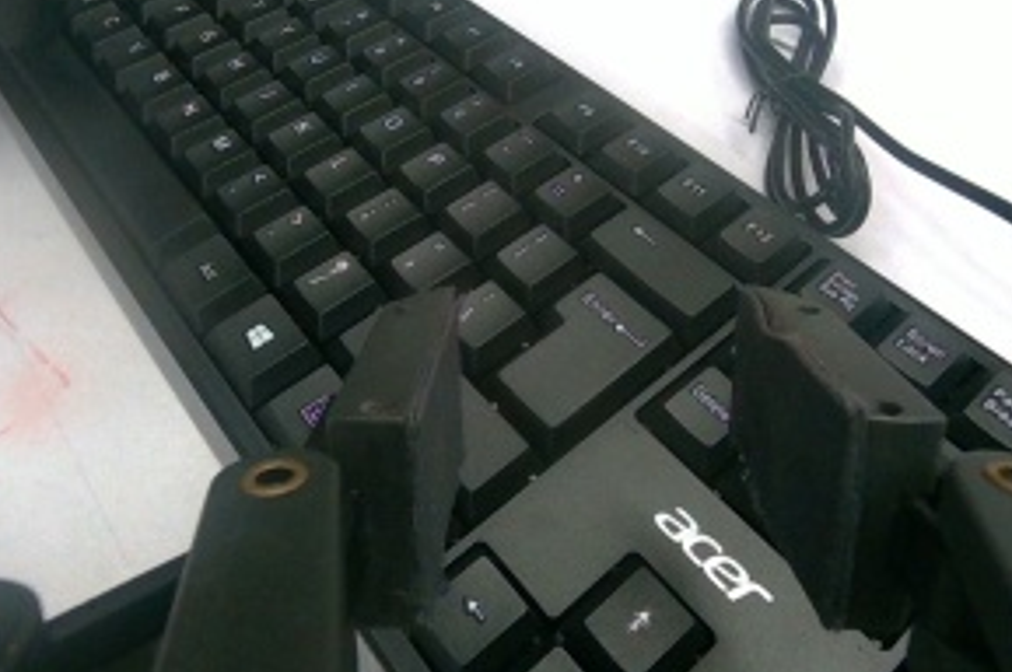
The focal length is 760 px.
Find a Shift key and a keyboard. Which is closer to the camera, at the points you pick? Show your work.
Shift key: pixel (576, 376), depth ~ 14.9 cm
Keyboard: pixel (327, 152), depth ~ 19.3 cm
Compare the depths: 14.9 < 19.3
Closer: Shift key
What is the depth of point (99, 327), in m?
0.18
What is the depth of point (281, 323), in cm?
16.0
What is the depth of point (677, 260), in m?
0.17
